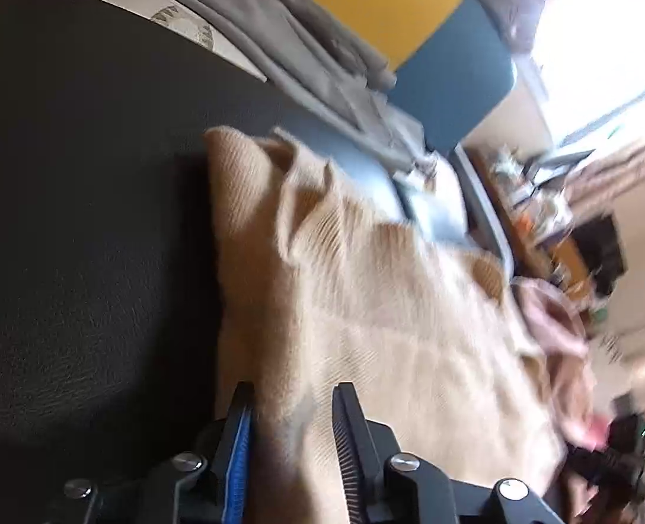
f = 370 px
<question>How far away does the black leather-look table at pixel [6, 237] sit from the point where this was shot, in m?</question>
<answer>0.098 m</answer>
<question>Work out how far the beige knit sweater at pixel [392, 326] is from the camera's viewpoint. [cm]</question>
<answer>19.8 cm</answer>
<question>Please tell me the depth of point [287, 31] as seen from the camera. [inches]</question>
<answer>21.7 in</answer>
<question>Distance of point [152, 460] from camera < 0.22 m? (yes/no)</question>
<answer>yes</answer>
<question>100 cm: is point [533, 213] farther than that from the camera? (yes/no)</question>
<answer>yes</answer>
